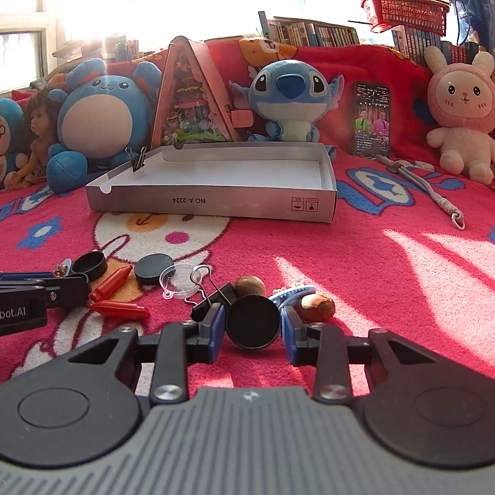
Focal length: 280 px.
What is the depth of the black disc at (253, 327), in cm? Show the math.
True span ≈ 3.0 cm
Opposite edges: (253, 294), (253, 349)
Span in pixels = 349 - 294 = 55 px
Distance from the camera = focal length · true span / span in pixels = 280 · 3.0 / 55 = 15.3 cm
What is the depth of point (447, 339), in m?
0.14
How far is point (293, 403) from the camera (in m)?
0.05
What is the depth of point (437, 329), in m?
0.15
